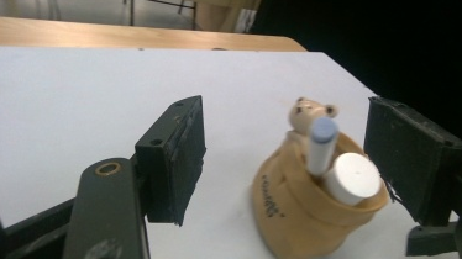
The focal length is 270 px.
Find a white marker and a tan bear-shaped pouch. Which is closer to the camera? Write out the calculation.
White marker: at (324, 128), depth ~ 11.4 cm
Tan bear-shaped pouch: at (306, 223), depth ~ 16.7 cm
Depths: 11.4 < 16.7
Closer to the camera: white marker
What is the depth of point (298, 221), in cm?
17.0
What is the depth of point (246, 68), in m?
0.411
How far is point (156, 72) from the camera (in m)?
0.319
